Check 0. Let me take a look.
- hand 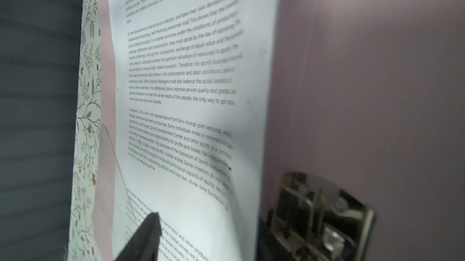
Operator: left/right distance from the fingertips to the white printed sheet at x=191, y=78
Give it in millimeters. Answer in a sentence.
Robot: I need to move sideways to line up with the white printed sheet at x=191, y=78, and the move is 7 mm left.
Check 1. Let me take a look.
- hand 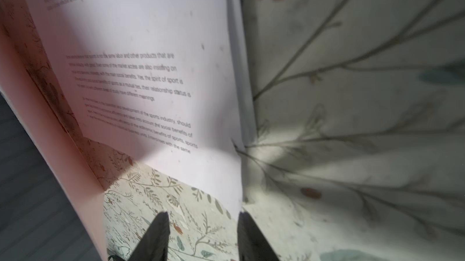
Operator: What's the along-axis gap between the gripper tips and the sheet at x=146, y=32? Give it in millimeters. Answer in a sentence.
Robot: The along-axis distance from the fingertips to the sheet at x=146, y=32 works out to 49 mm.
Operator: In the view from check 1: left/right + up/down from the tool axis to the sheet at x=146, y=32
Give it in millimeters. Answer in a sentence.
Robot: To point right at the sheet at x=146, y=32, I need to shift 29 mm left and 76 mm up.
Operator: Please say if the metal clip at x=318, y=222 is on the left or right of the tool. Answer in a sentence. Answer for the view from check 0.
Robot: Relative to my fingers, the metal clip at x=318, y=222 is on my right.
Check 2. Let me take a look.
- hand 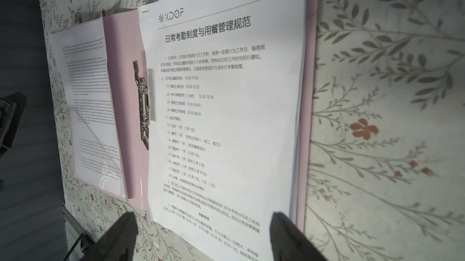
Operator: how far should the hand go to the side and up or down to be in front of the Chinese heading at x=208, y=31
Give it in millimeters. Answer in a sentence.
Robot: The sideways and vertical offset from the gripper's axis to the Chinese heading at x=208, y=31 is 7 mm right and 66 mm up.
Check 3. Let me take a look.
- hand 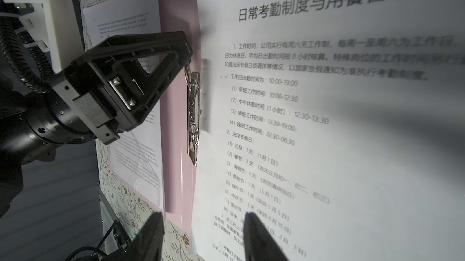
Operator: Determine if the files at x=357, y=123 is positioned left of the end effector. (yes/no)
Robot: no
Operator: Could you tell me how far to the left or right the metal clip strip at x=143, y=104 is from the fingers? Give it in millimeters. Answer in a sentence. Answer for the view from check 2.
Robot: In the left-right direction, the metal clip strip at x=143, y=104 is displaced from the claw by 88 mm left.
